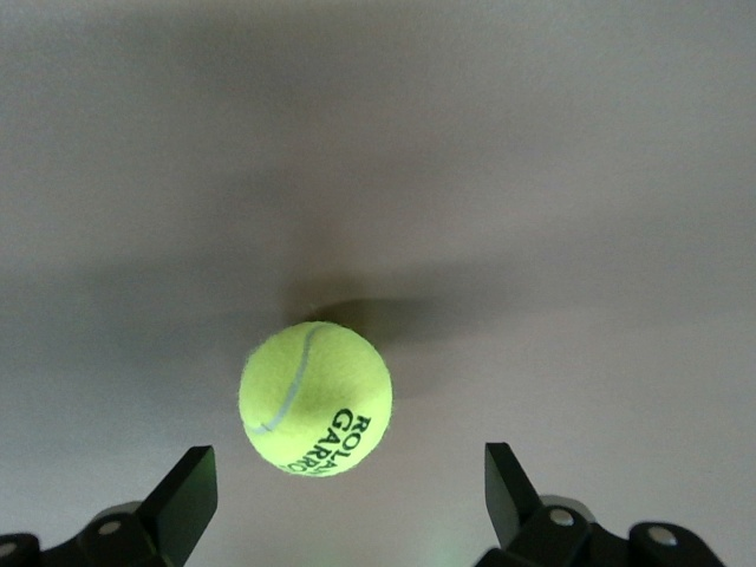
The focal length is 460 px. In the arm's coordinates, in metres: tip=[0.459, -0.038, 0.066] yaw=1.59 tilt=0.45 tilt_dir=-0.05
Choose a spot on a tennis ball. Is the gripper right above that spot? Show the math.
Tennis ball: pixel (315, 383)
Spot straight below the gripper: (353, 421)
Gap right in the image ≈ -0.015 m
Gap up in the image ≈ 0.013 m
Image right, in the arm's axes = (cos(yaw), sin(yaw)) = (cos(1.59), sin(1.59)) = (-0.019, 1.000)
Image up, in the arm's axes = (-sin(yaw), cos(yaw)) = (-1.000, -0.019)
Move = gap right × image right + gap up × image up = -0.015 × (-0.019, 1.000) + 0.013 × (-1.000, -0.019) = (-0.013, -0.015) m
New position = tip + move = (0.459, -0.038) + (-0.013, -0.015) = (0.446, -0.053) m
Length of the move = √((-0.013)² + (-0.015)²) = 0.01985 m
Lined up (within 0.02 m)? 0.01985 < 0.02, so yes
